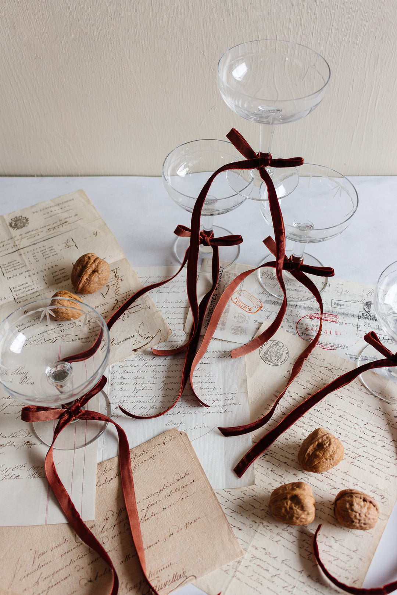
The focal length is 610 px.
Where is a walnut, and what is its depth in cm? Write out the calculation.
Pixel: (320, 451)
Edge pixels: (300, 464), (338, 440)
Span in the image = sqrt((338 - 300)**2 + (464 - 440)**2) = 45 px
True span ~ 3.4 cm
Depth = focal length * true span / span in the image = 610 * 3.4 / 45 = 46.1 cm
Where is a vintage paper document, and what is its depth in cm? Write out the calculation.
Pixel: (163, 388)
Edge pixels: (140, 269), (224, 486)
Span in the image = sqrt((224 - 140)**2 + (486 - 269)**2) = 233 px
True span ~ 19.3 cm
Depth = focal length * true span / span in the image = 610 * 19.3 / 233 = 50.5 cm
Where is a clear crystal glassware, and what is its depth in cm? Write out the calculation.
Pixel: (271, 95)
Edge pixels: (261, 198), (275, 39)
Span in the image = sqrt((275 - 261)**2 + (198 - 39)**2) = 160 px
True span ~ 13.3 cm
Depth = focal length * true span / span in the image = 610 * 13.3 / 160 = 50.7 cm
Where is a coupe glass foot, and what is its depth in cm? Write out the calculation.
Pixel: (290, 281)
Edge pixels: (257, 278), (326, 284)
Span in the image = sqrt((326 - 257)**2 + (284 - 278)**2) = 69 px
True span ~ 6.6 cm
Depth = focal length * true span / span in the image = 610 * 6.6 / 69 = 58.3 cm
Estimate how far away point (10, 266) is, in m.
0.60
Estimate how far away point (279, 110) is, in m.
0.46
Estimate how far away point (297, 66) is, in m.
0.51
